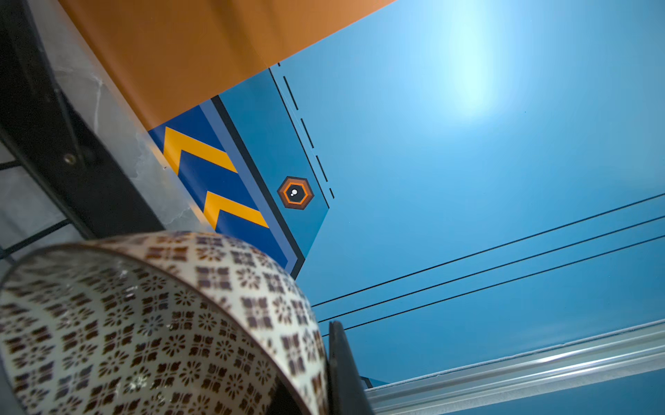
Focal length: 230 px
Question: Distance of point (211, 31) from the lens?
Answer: 23.4 cm

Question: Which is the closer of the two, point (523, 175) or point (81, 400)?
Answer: Point (81, 400)

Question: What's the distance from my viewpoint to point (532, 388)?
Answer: 41.2 cm

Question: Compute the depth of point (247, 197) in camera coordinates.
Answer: 31.0 cm

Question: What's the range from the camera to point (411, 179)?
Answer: 29.7 cm

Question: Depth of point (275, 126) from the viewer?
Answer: 27.3 cm

